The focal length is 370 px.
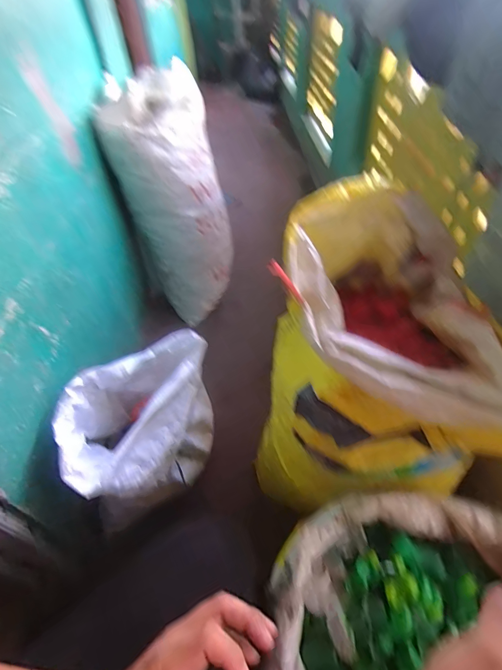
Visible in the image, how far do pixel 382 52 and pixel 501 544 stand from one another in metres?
1.424

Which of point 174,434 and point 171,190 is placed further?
point 171,190

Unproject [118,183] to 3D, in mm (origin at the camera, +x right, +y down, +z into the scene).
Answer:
(-467, -533, 1290)

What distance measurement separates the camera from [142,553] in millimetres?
970

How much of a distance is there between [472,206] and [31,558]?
49.55 inches

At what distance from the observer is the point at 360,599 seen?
54.5 cm

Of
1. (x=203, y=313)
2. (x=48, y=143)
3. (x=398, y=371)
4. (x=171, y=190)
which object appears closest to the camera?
(x=398, y=371)

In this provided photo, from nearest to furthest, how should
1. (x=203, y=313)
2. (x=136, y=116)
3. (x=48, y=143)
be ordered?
(x=48, y=143) → (x=136, y=116) → (x=203, y=313)

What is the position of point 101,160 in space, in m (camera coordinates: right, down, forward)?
(-0.482, -0.561, 1.182)

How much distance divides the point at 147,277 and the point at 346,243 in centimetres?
108.7

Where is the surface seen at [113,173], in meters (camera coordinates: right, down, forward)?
(-0.471, -0.551, 1.253)

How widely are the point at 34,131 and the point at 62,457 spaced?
0.719 metres

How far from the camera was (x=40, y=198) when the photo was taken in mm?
841

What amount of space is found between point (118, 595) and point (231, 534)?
1.014 ft

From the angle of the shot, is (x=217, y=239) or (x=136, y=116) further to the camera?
(x=217, y=239)

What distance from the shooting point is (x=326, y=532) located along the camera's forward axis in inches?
22.16

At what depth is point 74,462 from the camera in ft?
2.197

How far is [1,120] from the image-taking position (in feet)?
2.319

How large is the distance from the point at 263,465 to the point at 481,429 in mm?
638

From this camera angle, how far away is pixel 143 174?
123.8cm

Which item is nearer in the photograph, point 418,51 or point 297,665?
point 297,665

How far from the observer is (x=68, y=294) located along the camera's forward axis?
922 mm

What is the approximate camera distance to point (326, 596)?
529 millimetres
